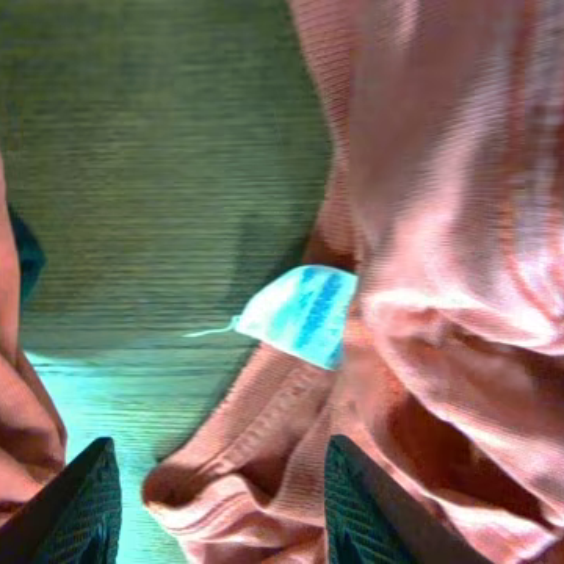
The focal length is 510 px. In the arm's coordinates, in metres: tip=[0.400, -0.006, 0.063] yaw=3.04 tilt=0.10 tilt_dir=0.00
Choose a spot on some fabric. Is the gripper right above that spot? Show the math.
Fabric: at (522, 216)
Where the gripper would land: (247, 286)
Error right in the image: about 0.051 m
Error up in the image: about 0.043 m
Image right, in the arm's axes = (cos(yaw), sin(yaw)) = (cos(3.04), sin(3.04)) = (-0.995, 0.101)
Image up, in the arm's axes = (-sin(yaw), cos(yaw)) = (-0.101, -0.995)
Move = error right * image right + error up * image up = 0.051 * (-0.995, 0.101) + 0.043 * (-0.101, -0.995) = (-0.055, -0.038) m
Goal = tip + move = (0.400, -0.006) + (-0.055, -0.038) = (0.345, -0.044) m
Length of the move = sqrt((-0.055)^2 + (-0.038)^2) = 0.067 m
Lined up (within 0.02 m)? 0.067 >= 0.02, so no
